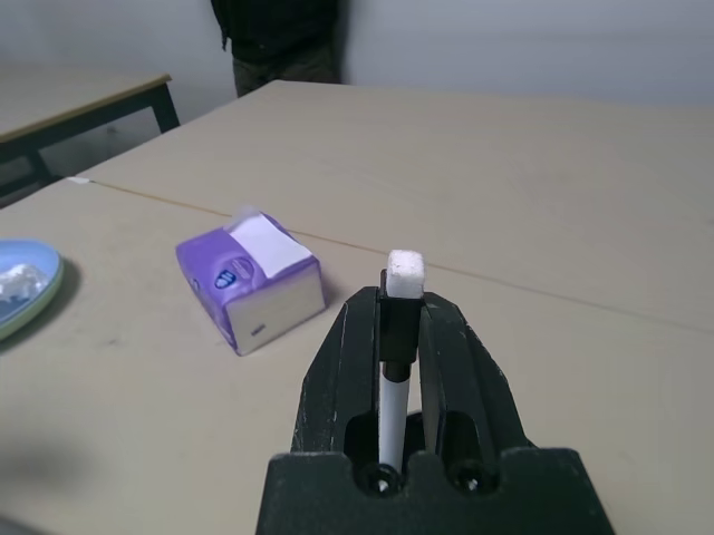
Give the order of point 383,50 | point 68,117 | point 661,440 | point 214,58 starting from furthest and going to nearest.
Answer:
point 214,58
point 383,50
point 68,117
point 661,440

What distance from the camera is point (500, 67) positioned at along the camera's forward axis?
1181mm

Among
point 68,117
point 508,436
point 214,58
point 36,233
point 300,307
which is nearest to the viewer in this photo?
point 508,436

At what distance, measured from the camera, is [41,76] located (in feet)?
4.930

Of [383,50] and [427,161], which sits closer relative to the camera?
[427,161]

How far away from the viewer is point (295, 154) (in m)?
0.747

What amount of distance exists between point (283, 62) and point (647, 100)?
1009 mm

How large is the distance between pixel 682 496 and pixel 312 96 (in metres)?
0.972

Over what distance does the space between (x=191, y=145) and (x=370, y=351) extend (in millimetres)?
834

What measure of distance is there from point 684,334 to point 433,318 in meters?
0.352

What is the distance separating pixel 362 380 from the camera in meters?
0.089

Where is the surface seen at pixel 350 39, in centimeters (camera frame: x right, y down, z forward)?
(0.3, -69.7, 136.0)

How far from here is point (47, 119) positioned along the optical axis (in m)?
1.076

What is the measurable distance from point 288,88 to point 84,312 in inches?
32.32

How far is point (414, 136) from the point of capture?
0.757 meters

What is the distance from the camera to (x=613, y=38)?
1017 millimetres

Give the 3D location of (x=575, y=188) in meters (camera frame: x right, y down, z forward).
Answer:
(0.287, -0.097, 0.562)

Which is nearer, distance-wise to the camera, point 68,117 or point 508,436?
point 508,436

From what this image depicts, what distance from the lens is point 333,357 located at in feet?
0.322

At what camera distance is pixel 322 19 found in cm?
131.4

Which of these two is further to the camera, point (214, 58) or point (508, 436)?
point (214, 58)

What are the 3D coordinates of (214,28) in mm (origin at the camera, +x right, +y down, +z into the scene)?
(-501, -878, 1630)

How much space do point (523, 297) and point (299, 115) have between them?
663 millimetres
